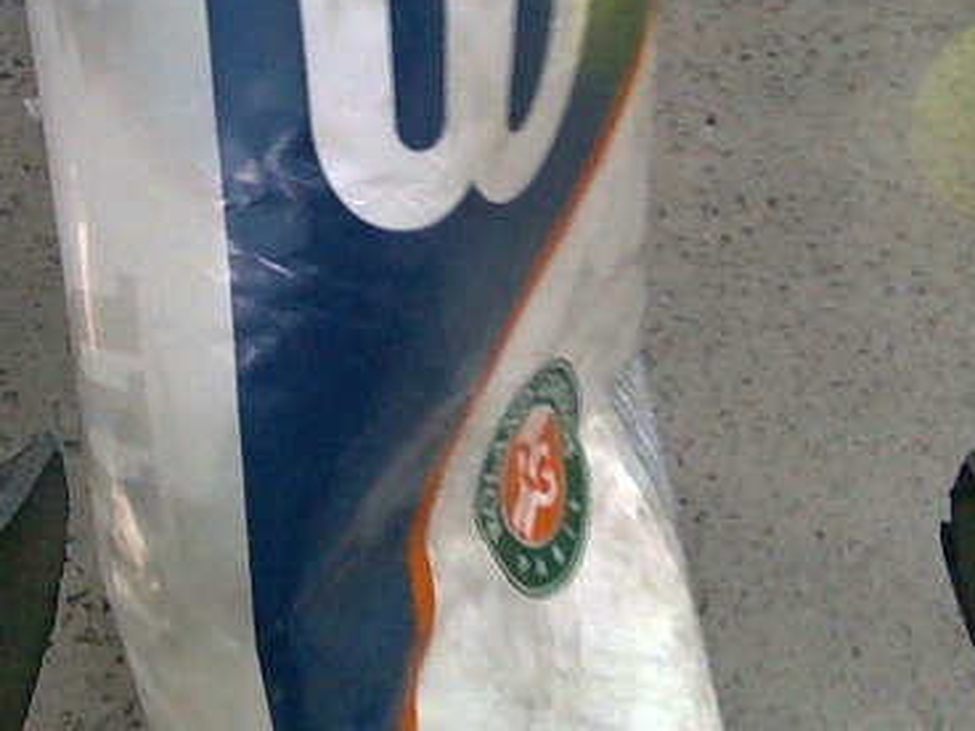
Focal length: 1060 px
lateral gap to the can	left 1.6 cm
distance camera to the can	8.3 cm
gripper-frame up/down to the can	up 2.1 cm
